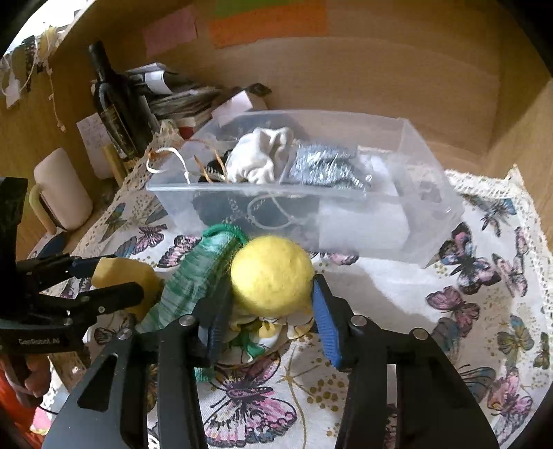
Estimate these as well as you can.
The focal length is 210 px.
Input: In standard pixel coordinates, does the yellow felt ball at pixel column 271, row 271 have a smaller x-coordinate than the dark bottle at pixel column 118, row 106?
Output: no
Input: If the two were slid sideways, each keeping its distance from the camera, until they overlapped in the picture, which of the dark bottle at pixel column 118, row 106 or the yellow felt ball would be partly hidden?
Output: the dark bottle
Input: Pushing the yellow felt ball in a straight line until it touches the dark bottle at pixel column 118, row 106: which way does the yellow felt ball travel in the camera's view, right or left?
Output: left
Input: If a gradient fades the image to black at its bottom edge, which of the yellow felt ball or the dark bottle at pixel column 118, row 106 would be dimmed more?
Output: the yellow felt ball
